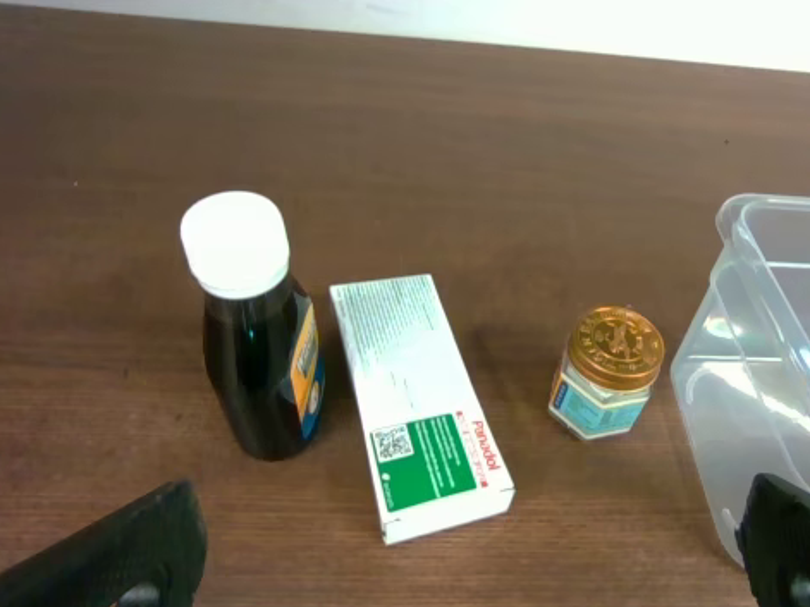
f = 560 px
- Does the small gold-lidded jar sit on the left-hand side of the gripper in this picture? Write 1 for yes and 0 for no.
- 0
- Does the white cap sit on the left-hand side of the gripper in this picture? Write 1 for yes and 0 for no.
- 1
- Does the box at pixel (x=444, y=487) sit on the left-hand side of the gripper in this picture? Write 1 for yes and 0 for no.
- 1
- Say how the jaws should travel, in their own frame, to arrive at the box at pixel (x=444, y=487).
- The gripper should go 1.1 cm left, 7.8 cm down and 8.7 cm forward.
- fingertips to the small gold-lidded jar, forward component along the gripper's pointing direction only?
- Close to 12.5 cm.
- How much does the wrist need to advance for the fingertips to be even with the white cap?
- About 9.5 cm.
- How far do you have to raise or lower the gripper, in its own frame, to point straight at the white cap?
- Shift 2.0 cm up to line up.
